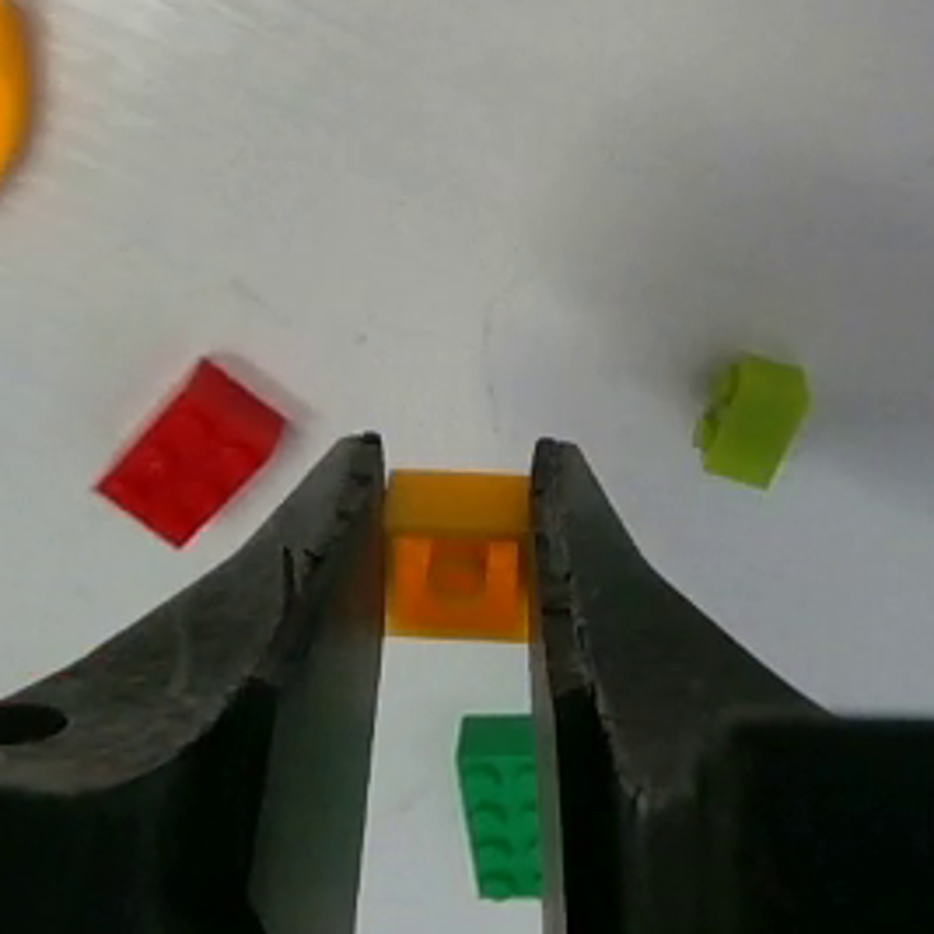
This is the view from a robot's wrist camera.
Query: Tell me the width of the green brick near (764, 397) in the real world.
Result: 1.2 cm
